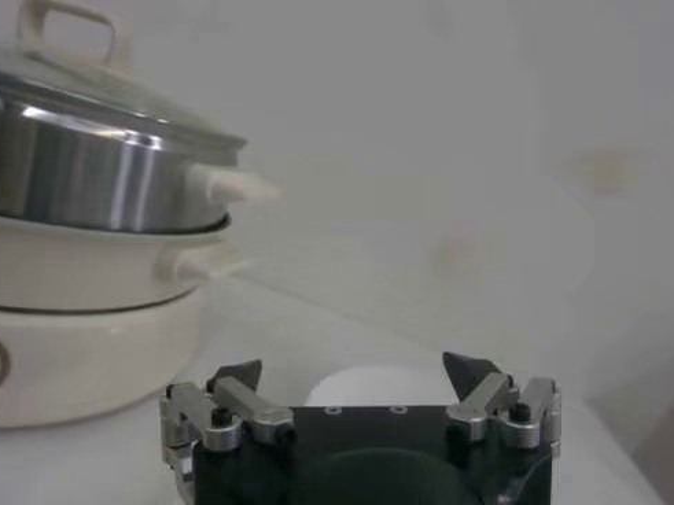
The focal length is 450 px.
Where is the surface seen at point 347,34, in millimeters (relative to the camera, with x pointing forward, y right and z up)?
(648, 16, 310)

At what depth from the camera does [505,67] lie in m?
0.608

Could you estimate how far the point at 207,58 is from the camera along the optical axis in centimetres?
69.4

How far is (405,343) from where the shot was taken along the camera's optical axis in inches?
25.98

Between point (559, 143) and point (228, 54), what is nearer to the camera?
point (559, 143)

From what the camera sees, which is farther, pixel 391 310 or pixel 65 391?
pixel 391 310

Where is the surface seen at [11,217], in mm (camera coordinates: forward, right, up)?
(241, -175, 19)

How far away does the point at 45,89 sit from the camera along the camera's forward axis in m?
0.233

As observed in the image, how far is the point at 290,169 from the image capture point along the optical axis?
68.1 cm

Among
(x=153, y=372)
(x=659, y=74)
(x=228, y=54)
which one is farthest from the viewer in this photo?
(x=228, y=54)

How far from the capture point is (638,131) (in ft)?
1.948

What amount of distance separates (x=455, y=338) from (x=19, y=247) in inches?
22.37

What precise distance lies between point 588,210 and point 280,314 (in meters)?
0.445

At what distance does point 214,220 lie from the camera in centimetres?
35.2

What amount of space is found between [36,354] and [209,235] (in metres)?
0.132

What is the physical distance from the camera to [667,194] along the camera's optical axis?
60.0 centimetres

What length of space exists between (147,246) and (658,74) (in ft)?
2.127

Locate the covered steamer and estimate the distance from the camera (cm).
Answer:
(43, 165), 24.1 cm
